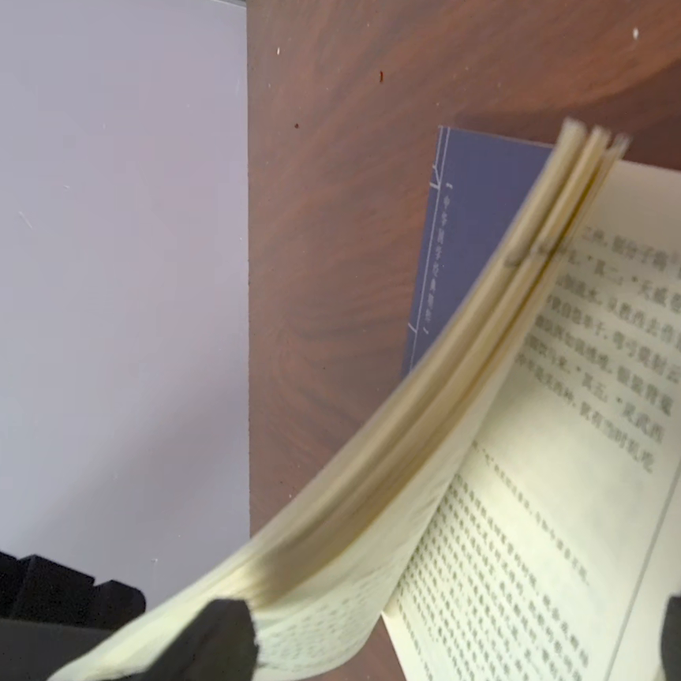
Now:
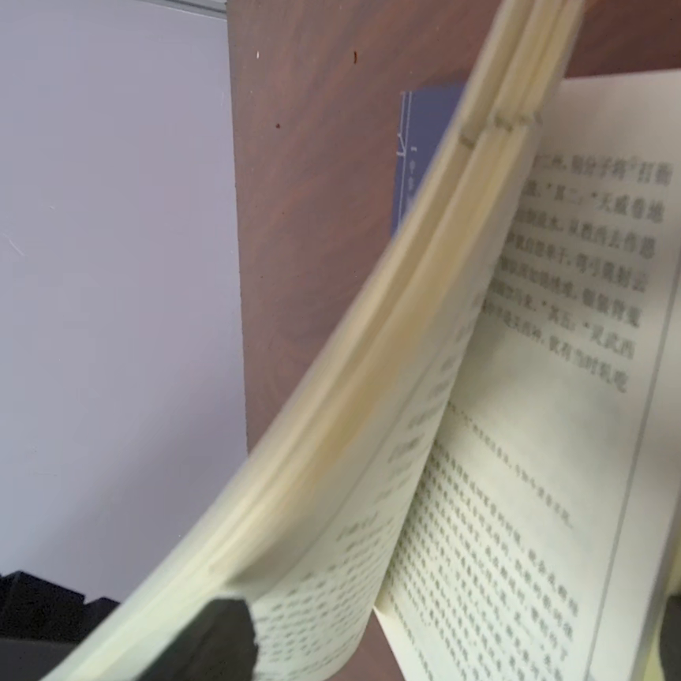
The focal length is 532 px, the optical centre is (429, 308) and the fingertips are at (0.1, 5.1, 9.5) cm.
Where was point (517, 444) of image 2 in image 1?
[538, 493]
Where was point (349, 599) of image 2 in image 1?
[358, 618]
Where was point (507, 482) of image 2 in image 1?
[526, 527]
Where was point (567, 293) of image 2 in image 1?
[602, 366]
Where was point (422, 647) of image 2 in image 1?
[428, 659]
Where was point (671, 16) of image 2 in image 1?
out of view
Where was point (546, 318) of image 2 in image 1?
[579, 383]
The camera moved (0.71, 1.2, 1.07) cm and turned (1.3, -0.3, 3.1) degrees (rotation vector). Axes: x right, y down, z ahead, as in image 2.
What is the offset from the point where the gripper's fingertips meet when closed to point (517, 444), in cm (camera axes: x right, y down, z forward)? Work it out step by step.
In image 1: (538, 493)
Lens distortion: small, but non-square pixels can throw off triangulation
Depth ≈ 12.7 cm
Right of the camera ≈ 2.1 cm
Down from the camera ≈ 3.0 cm
From the fingertips = (right, down, depth) - fingertips = (2.1, 3.0, 12.7) - (0.1, 5.1, 9.5) = (2.0, -2.1, 3.2) cm
Between the fingers? no
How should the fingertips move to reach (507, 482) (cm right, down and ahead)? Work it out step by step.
In image 1: (526, 527)
Lens distortion: small, but non-square pixels can throw off triangulation
Depth ≈ 13.0 cm
Right of the camera ≈ 1.9 cm
Down from the camera ≈ 4.0 cm
From the fingertips = (right, down, depth) - fingertips = (1.9, 4.0, 13.0) - (0.1, 5.1, 9.5) = (1.8, -1.1, 3.5) cm
Between the fingers? no
